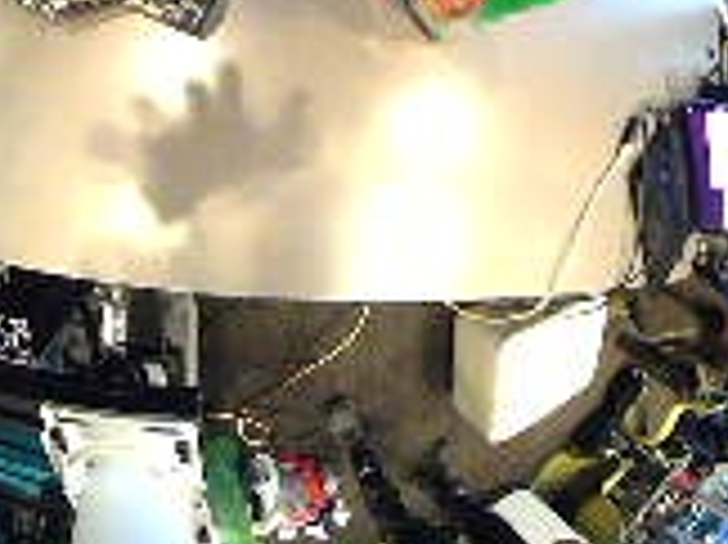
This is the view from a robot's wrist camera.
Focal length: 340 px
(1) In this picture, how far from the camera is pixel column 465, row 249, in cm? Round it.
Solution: 36
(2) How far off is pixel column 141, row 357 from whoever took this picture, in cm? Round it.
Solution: 59
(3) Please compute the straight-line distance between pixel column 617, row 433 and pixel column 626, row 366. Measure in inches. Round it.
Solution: 22
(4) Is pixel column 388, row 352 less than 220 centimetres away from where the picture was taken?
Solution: yep
